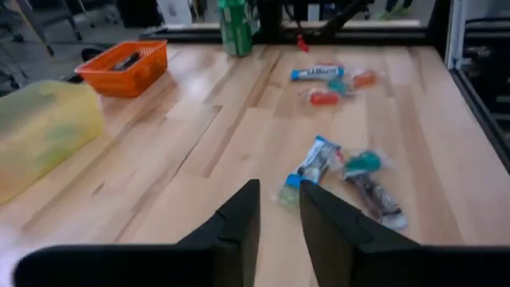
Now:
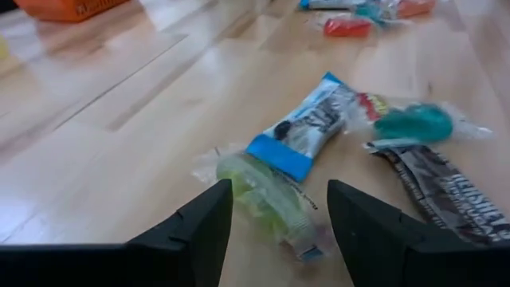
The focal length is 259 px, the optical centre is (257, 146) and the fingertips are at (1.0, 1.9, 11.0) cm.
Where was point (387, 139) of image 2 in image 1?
[350, 172]
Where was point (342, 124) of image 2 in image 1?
[328, 166]
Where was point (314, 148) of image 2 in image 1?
[317, 178]
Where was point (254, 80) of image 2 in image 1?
[276, 140]
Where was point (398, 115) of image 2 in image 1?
[355, 159]
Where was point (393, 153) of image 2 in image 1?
[353, 178]
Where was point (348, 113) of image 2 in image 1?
[330, 159]
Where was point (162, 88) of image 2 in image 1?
[224, 147]
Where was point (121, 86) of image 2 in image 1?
[197, 148]
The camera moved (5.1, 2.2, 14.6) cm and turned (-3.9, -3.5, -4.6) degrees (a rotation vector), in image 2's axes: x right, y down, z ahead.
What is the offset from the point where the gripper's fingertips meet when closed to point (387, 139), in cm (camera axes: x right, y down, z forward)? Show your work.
Match in image 1: (350, 172)
Lens distortion: small
Corrected for the turn = (350, 172) rotated by (3.9, 3.5, 4.6) degrees = (366, 163)
Parallax in y = 163 - 139 = 24 px
Pixels from centre = 163 - 146 = 17 px
Depth = (focal length · move down - pixels from centre · move ahead) / parallax = (259 · 2.2 - 17 · 14.6) / 24 = (569.8 - 248.2) / 24 = 321.6 / 24 = 13.4 cm
Right of the camera = (x - centre x) · depth / focal length = (387 - 257) · 13.4 / 259 = 6.7 cm
Down from the camera = (y - centre y) · depth / focal length = (139 - 146) · 13.4 / 259 = -0.4 cm
Offset = (right, down, depth) - fingertips = (6.7, -0.4, 13.4) - (1.0, 1.9, 11.0) = (5.7, -2.3, 2.4) cm
Would closing now pinch that exact spot? no
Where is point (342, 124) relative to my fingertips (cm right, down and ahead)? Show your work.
Match in image 1: (328, 166)
Lens distortion: small
Corrected for the turn = (328, 166) rotated by (3.9, 3.5, 4.6) degrees = (344, 155)
Parallax in y = 155 - 124 = 31 px
Pixels from centre = 155 - 146 = 9 px
Depth = (focal length · move down - pixels from centre · move ahead) / parallax = (259 · 2.2 - 9 · 14.6) / 31 = (569.8 - 131.4) / 31 = 438.4 / 31 = 14.1 cm
Right of the camera = (x - centre x) · depth / focal length = (342 - 257) · 14.1 / 259 = 4.6 cm
Down from the camera = (y - centre y) · depth / focal length = (124 - 146) · 14.1 / 259 = -1.2 cm
Offset = (right, down, depth) - fingertips = (4.6, -1.2, 14.1) - (1.0, 1.9, 11.0) = (3.6, -3.1, 3.1) cm
Would closing now pinch that exact spot? no
